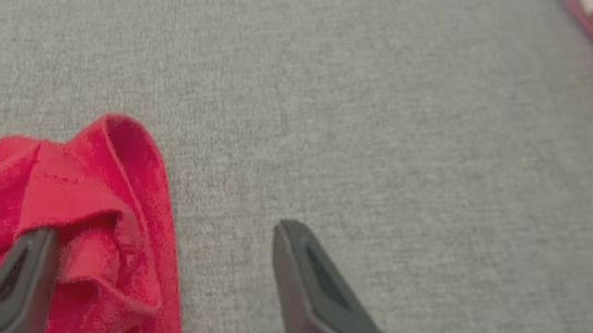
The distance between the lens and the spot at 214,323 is 118 millimeters.
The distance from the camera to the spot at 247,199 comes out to 139 millimeters.
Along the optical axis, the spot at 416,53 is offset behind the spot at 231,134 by 25 millimeters.
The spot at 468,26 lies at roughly 188 millimeters from the camera.
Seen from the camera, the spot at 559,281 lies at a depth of 131 millimeters.
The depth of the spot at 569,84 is 171 millimeters.
